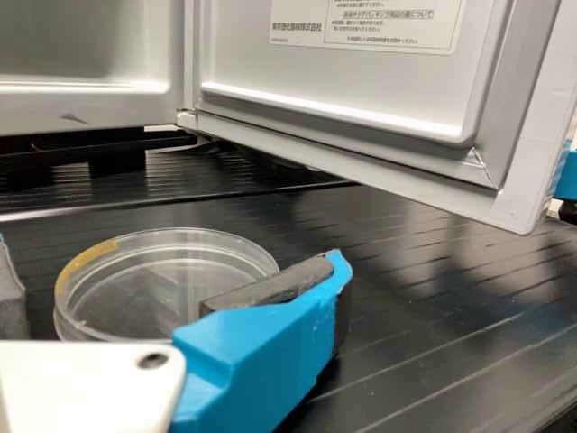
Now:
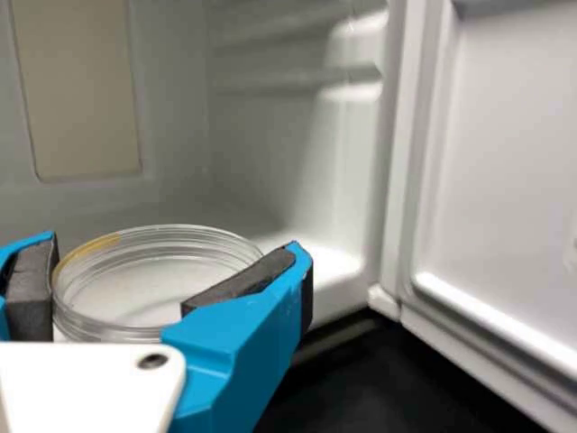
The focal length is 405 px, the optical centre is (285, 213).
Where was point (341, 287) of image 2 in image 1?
[151, 99]
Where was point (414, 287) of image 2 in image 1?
[203, 92]
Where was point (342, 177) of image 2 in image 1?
[150, 14]
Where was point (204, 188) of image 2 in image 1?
[32, 50]
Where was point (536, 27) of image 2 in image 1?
out of view
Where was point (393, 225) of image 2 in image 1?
[189, 50]
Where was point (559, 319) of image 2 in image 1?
[272, 79]
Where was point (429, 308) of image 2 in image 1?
[212, 106]
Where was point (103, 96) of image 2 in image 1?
out of view
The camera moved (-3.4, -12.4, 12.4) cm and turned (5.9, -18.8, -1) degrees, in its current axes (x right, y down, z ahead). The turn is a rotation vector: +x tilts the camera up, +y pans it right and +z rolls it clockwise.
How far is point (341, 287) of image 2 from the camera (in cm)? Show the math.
In image 1: (151, 99)
Lens distortion: small
With the camera's turn undone = (151, 99) rotated by (-5.9, 18.8, 1) degrees = (291, 147)
Parallax in y = 147 - 287 = -140 px
Pixels from centre = 147 - 213 = -66 px
Depth = (focal length * move down - pixels from centre * move ahead) / parallax = (405 * (-12.4) - (-66) * 12.4) / (-140) = (-5022 - (-818.4)) / (-140) = -4203.6 / (-140) = 30.0 cm
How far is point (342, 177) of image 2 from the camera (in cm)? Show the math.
In image 1: (150, 14)
Lens distortion: small
With the camera's turn undone = (150, 14) rotated by (-5.9, 18.8, 1) degrees = (293, 71)
Parallax in y = 71 - 177 = -106 px
Pixels from centre = 71 - 213 = -142 px
Depth = (focal length * move down - pixels from centre * move ahead) / parallax = (405 * (-12.4) - (-142) * 12.4) / (-106) = (-5022 - (-1760.8)) / (-106) = -3261.2 / (-106) = 30.8 cm
